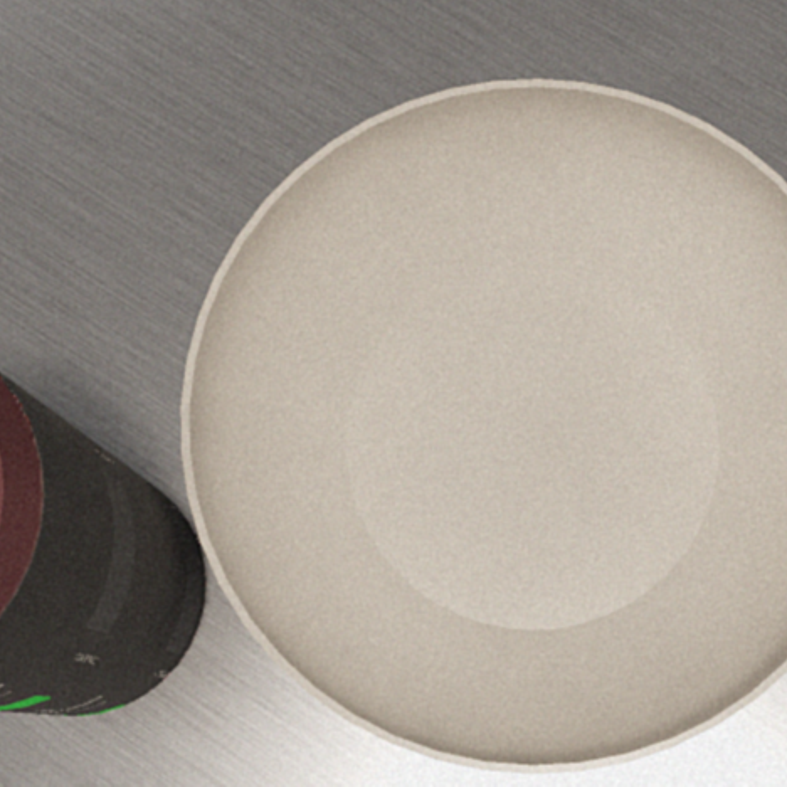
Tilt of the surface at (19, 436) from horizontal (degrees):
45 deg
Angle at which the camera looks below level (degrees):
77 deg
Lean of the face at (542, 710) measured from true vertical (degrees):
51 deg
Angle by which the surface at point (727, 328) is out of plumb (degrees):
63 deg
